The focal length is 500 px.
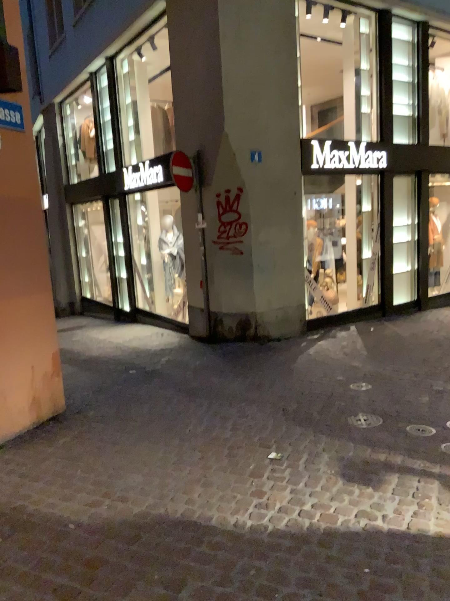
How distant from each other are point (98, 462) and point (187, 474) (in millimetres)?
618

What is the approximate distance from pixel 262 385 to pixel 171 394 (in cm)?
91

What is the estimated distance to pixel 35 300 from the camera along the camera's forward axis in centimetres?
400

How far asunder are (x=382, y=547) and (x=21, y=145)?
141 inches

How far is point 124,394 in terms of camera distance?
184 inches

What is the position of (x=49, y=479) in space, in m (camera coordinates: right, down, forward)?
(-1.06, 1.12, 3.03)

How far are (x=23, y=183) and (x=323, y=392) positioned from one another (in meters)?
3.15

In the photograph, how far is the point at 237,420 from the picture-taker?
4012 mm

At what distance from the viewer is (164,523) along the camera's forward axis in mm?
2547

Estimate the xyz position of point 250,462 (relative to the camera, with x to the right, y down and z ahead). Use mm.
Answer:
(173, 1090, 3232)

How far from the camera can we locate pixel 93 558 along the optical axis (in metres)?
2.28

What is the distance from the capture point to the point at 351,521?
252 cm

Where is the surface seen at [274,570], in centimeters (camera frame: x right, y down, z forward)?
(22, 120, 217)

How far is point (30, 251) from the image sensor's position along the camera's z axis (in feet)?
13.0

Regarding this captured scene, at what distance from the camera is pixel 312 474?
9.96 ft

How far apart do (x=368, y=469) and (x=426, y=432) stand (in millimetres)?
822

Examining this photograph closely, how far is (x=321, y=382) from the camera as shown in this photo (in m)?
4.93

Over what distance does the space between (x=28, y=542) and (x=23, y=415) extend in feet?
5.25
